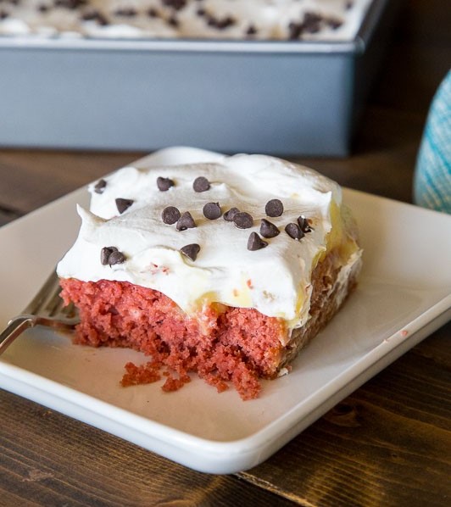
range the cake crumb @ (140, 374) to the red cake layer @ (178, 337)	2.0 centimetres
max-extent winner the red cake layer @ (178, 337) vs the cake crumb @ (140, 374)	the red cake layer
